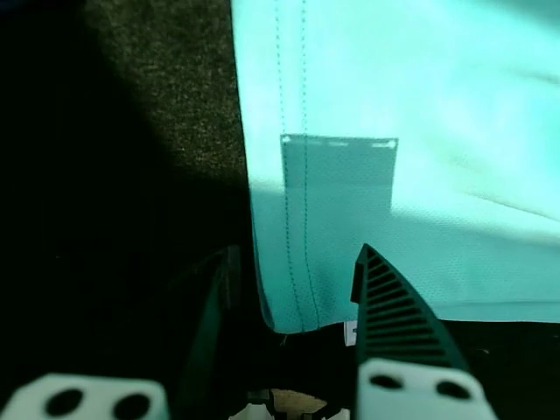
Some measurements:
Check which of point [136, 403] and point [208, 278] is farther from the camera. Answer in a sentence. Point [208, 278] is farther.
Check which of point [396, 344] and point [201, 190] is farther from the camera. Answer in a sentence. Point [201, 190] is farther.
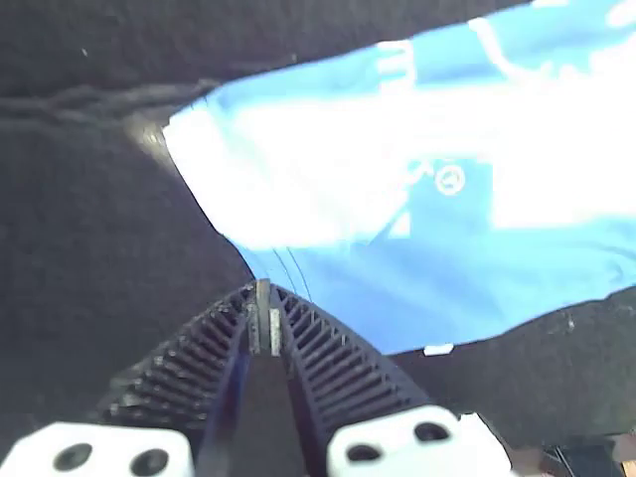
Check which of point [435, 259] and point [135, 458] is farther from the camera. Answer in a sentence. Point [435, 259] is farther.
Check which of point [609, 353] and point [243, 229] is farther from the camera. Answer in a sentence. Point [609, 353] is farther.
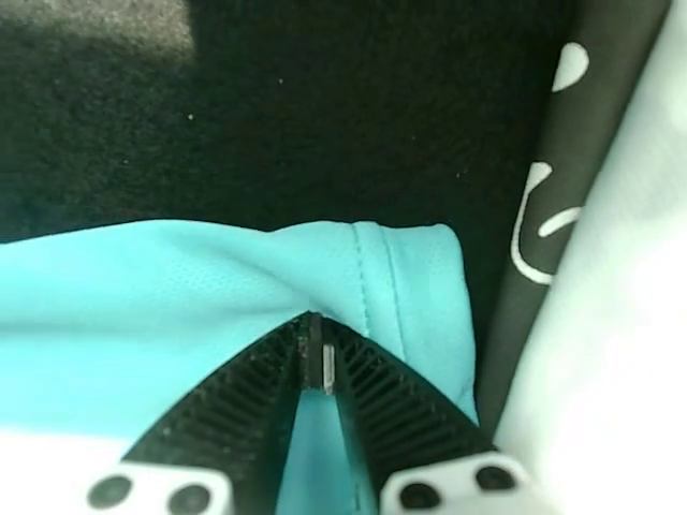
Check which of point [189, 442] and point [275, 223] is farther from the camera. Answer in a sentence. Point [275, 223] is farther.
